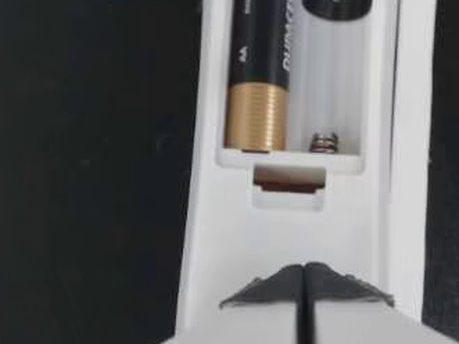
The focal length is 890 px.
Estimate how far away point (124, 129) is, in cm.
22.3
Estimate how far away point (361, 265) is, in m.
0.188
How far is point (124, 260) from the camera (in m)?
0.218
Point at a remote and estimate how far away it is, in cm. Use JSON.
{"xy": [412, 125], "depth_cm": 21.1}
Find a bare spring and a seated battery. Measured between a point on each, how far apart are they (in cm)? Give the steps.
Bare spring: at (323, 139), depth ~ 19.5 cm
Seated battery: at (264, 53), depth ~ 19.2 cm
Difference across the image ~ 2.2 cm
Depth difference = 19.5 - 19.2 = 0.3 cm
Total distance = sqrt(difference across the image**2 + depth difference**2) = sqrt(2.2**2 + 0.3**2) = 2.2 cm
